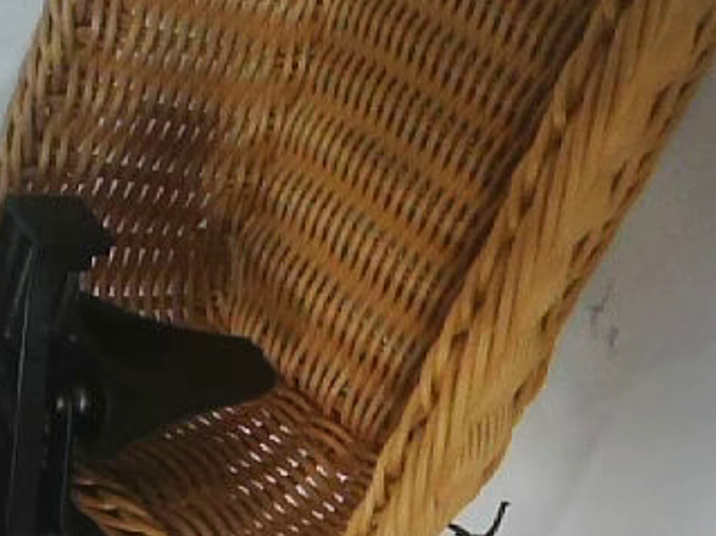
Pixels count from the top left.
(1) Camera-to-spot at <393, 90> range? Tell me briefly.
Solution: Approximately 36.6 centimetres.
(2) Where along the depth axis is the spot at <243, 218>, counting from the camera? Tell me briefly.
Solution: That's 40.7 centimetres.
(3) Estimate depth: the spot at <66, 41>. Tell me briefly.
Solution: Somewhere near 34.5 centimetres.
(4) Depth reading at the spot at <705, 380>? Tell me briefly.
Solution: Around 30.4 centimetres.
